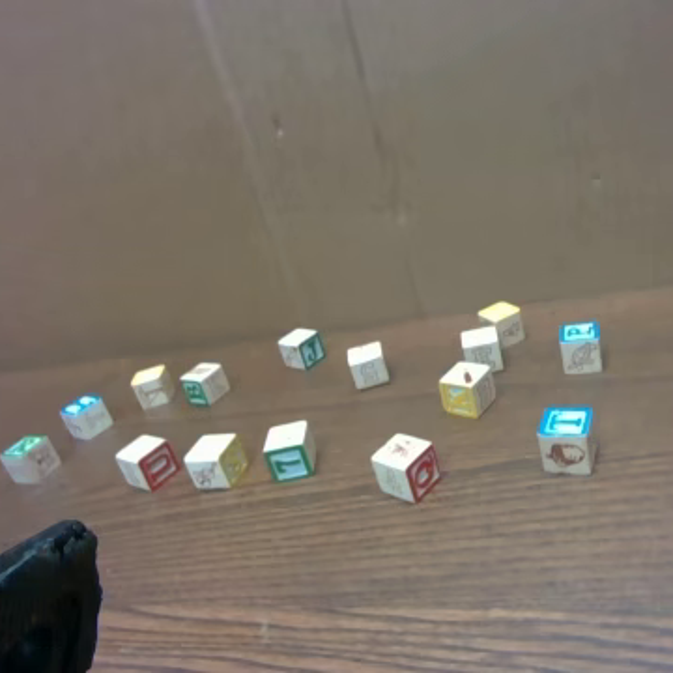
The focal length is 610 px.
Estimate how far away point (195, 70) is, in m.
0.593
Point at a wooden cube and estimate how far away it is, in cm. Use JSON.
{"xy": [406, 468], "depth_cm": 38.1}
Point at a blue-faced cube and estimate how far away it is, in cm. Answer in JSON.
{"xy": [563, 430], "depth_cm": 37.4}
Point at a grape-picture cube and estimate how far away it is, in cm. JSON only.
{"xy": [215, 458], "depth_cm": 44.4}
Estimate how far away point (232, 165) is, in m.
0.632
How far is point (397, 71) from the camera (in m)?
0.555
